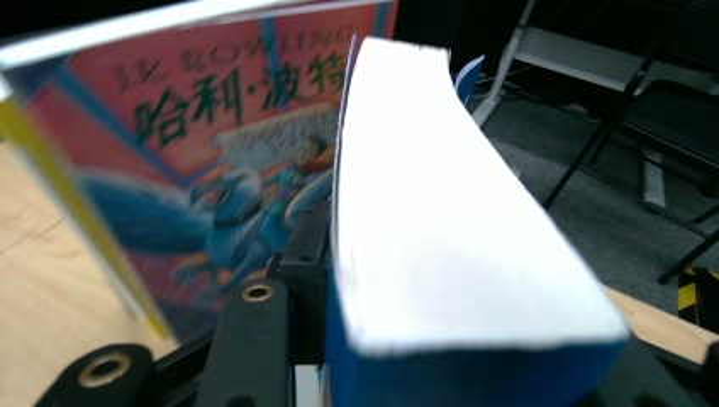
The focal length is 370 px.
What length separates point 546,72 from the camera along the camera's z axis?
1.87 meters

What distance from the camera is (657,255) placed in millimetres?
1283

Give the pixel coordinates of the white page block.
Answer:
(441, 211)

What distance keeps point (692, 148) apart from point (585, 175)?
54.2 centimetres

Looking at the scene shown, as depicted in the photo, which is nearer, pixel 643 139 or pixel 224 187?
pixel 224 187

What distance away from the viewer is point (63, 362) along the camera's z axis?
278 millimetres

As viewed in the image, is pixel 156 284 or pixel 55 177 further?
pixel 156 284

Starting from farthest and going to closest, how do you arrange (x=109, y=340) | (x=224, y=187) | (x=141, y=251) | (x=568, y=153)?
(x=568, y=153) > (x=109, y=340) > (x=224, y=187) > (x=141, y=251)

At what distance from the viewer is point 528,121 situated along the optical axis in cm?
180.1

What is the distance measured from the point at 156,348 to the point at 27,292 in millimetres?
129

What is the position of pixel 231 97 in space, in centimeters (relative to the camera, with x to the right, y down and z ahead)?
(-6.1, -5.1, 17.8)

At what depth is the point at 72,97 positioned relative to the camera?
0.430 feet

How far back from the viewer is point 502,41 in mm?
1722

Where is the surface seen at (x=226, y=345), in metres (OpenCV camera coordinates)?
(-0.023, 0.024, 0.063)

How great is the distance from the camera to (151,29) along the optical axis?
0.14 meters

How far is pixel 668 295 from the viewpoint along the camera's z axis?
3.836ft

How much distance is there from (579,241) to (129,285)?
1.41m
